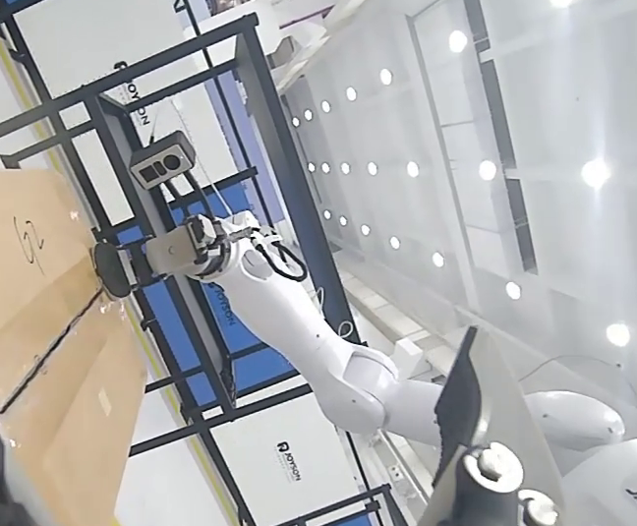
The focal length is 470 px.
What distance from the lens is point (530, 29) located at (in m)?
4.500

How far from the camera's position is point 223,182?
3124 millimetres

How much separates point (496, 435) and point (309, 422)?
11.975 ft

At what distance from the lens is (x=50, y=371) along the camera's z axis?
263mm

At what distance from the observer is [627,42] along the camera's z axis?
13.114 feet

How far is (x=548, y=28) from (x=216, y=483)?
4.632 meters

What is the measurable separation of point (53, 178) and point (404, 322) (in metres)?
6.070

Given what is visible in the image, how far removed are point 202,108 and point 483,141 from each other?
3115 mm

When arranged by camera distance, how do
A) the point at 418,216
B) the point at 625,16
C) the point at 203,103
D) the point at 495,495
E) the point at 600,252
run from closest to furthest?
the point at 495,495, the point at 203,103, the point at 625,16, the point at 600,252, the point at 418,216

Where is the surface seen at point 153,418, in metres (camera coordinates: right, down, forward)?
(-1.049, 0.996, 2.845)

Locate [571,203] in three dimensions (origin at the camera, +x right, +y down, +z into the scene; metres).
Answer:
(2.265, -0.529, 4.680)

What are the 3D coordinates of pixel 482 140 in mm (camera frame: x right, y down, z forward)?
(1593, -1199, 5069)

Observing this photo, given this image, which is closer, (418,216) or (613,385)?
(613,385)

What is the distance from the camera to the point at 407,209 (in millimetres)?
6054

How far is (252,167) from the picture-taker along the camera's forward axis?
10.449 feet

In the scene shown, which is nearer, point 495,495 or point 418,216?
point 495,495

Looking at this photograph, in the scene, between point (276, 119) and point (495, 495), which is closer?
point (495, 495)

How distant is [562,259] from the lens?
489.5 cm

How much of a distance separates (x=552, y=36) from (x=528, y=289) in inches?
92.66

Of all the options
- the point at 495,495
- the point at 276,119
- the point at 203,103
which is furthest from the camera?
the point at 203,103

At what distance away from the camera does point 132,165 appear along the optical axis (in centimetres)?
48.6

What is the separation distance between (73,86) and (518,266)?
14.701 ft

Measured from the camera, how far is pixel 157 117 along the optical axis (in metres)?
2.950
